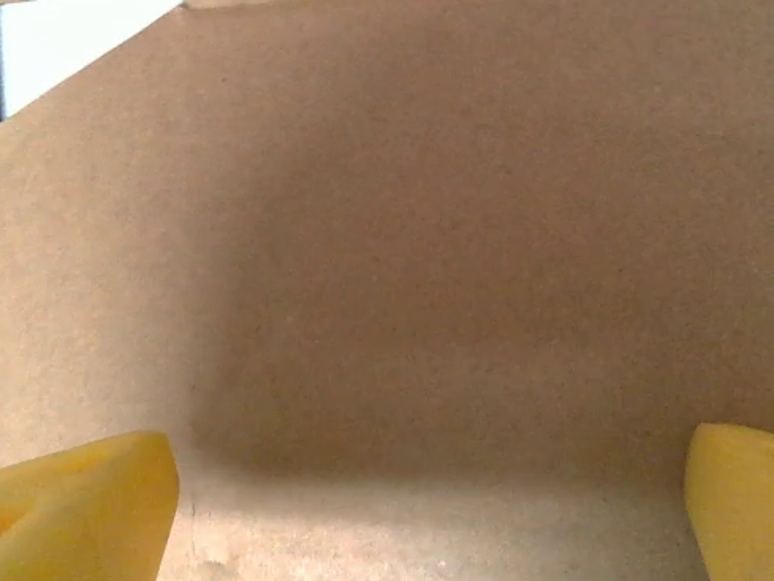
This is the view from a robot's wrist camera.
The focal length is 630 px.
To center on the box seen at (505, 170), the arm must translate right.
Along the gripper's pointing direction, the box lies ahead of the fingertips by one inch.
